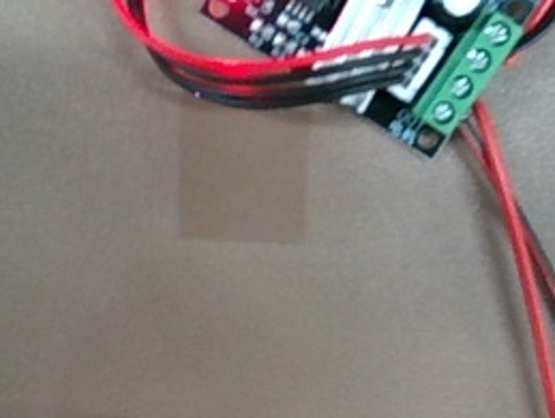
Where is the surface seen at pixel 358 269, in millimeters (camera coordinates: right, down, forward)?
(15, 12, 157)

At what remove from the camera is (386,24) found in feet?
0.465

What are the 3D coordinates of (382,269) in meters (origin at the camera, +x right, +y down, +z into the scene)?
(0.020, 0.012, 0.157)

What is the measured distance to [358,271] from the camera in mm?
157

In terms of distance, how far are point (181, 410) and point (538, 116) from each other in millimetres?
87

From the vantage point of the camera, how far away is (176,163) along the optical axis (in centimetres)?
15.4

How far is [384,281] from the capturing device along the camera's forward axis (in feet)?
0.517

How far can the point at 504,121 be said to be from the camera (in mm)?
155

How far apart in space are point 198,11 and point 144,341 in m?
0.061

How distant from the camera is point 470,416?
161mm

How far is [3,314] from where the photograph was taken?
0.157m

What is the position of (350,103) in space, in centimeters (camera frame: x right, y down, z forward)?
(1.3, -1.8, 14.9)

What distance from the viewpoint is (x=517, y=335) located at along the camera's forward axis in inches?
6.27

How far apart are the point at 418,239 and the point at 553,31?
43 millimetres

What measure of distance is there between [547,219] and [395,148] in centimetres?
3.2

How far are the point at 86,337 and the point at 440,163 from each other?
7.4 cm

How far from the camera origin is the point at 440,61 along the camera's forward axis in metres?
0.142
